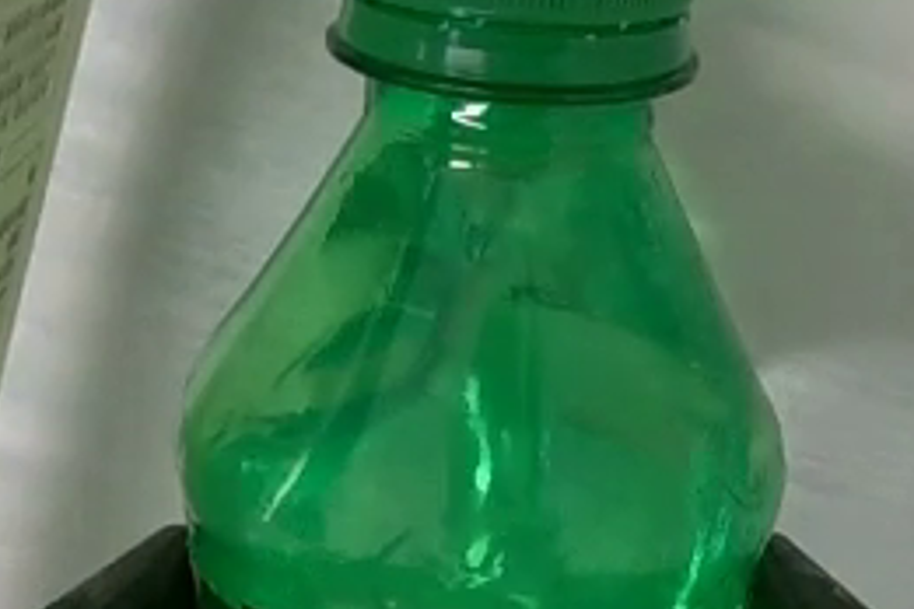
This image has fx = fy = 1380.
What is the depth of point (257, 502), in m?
0.12
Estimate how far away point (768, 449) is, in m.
0.13
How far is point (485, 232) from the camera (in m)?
0.11
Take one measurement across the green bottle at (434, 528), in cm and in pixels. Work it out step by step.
Actual size ≈ 5.3 cm
Edge pixels: (194, 528), (768, 528)
Size in pixels = 768 - 194 = 574 px
